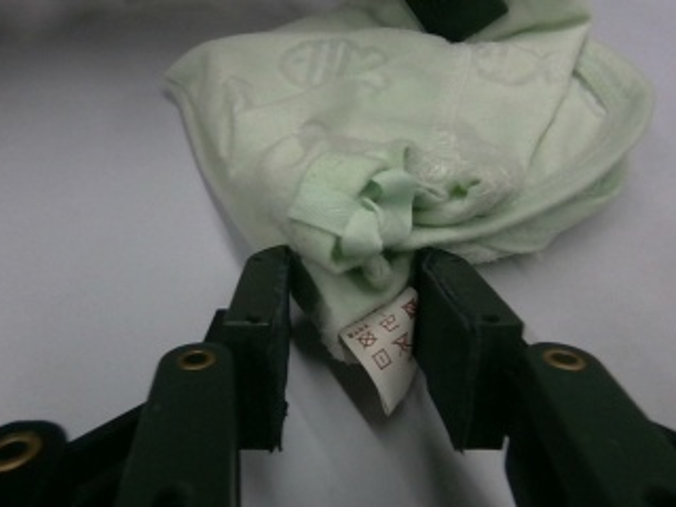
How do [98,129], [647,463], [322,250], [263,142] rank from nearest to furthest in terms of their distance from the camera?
[647,463] < [322,250] < [263,142] < [98,129]

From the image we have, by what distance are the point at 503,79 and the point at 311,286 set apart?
0.319ft

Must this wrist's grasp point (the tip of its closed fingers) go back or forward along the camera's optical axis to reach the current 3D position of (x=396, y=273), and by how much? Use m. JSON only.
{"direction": "back", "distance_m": 0.023}

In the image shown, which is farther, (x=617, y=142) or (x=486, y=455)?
(x=617, y=142)

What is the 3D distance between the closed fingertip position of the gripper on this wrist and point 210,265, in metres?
0.037

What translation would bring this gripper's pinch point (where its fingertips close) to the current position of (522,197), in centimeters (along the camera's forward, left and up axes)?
(0.4, -4.3, 2.0)

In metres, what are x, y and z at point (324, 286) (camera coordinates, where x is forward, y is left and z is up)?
(0.085, 0.003, -0.006)

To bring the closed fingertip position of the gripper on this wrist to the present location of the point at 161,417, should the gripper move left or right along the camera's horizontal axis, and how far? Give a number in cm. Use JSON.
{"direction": "left", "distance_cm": 2.3}

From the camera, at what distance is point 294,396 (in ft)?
0.336

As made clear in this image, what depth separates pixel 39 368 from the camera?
0.103m

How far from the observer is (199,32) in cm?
17.3

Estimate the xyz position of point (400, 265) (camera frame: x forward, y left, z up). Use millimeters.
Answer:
(90, -12, -2)

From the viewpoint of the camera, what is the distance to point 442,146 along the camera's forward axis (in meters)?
0.113

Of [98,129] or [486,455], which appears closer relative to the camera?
[486,455]

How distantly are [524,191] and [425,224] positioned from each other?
0.115 ft

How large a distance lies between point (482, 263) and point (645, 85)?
0.235 ft

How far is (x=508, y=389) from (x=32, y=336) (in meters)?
0.106

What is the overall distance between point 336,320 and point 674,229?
0.347ft

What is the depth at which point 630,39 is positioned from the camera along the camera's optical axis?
6.97 inches

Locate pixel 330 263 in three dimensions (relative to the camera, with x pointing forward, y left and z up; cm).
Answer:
(8.1, 0.1, -0.2)

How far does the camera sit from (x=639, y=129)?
0.123m

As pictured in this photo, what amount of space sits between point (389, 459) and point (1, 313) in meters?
0.100

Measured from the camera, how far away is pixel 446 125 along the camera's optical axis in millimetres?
130

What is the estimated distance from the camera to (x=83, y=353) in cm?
10.5

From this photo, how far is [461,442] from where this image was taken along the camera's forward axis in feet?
0.236

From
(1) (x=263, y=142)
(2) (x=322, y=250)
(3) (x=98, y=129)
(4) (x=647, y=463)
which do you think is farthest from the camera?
(3) (x=98, y=129)
